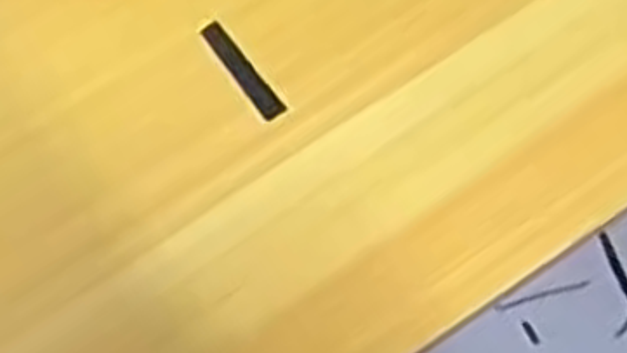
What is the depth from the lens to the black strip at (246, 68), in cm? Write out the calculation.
Edges: (206, 24), (278, 118)
Real size parallel to the image plane ≈ 5.0 cm
Size in pixels = √((278 - 206)² + (118 - 24)²) = 118 px
Focal length ≈ 1210 px
Depth = focal length · real size / size in pixels = 1210 · 5.0 / 118 = 51.3 cm
